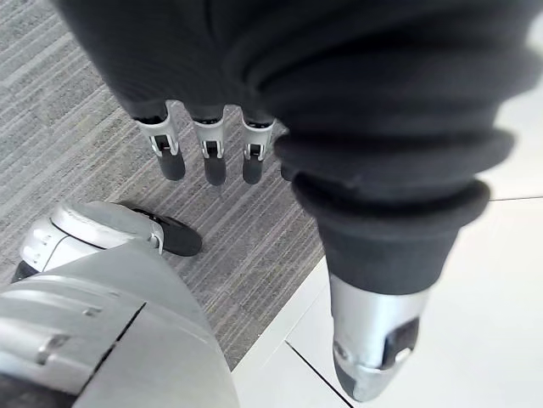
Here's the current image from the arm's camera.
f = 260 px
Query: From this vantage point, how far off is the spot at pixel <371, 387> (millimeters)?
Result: 107 mm.
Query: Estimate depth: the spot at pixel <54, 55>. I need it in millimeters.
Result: 470 mm.
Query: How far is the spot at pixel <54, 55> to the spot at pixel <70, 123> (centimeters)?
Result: 12.7 cm.
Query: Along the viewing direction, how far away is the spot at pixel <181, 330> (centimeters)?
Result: 9.8 cm.
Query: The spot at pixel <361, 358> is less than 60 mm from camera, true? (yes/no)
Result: No.
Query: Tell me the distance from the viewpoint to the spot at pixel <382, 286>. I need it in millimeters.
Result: 76 mm.
